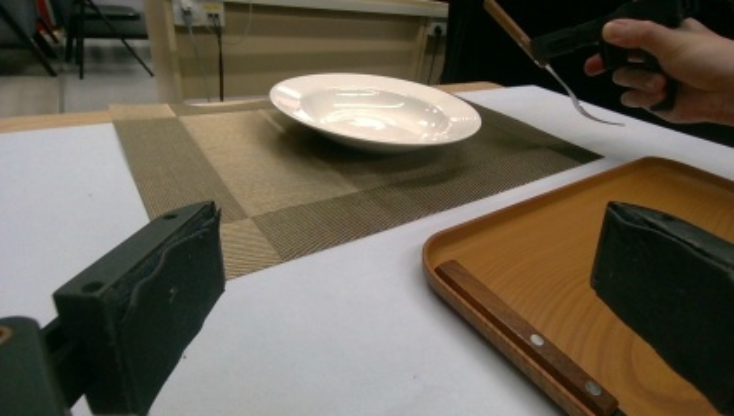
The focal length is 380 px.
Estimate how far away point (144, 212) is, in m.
0.24
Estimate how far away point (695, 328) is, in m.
0.07
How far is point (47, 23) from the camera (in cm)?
284.1
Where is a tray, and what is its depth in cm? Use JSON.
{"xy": [508, 262], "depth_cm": 23.9}
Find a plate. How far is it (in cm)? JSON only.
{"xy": [383, 115], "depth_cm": 43.7}
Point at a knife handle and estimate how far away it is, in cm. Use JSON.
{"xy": [546, 357], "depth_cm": 16.5}
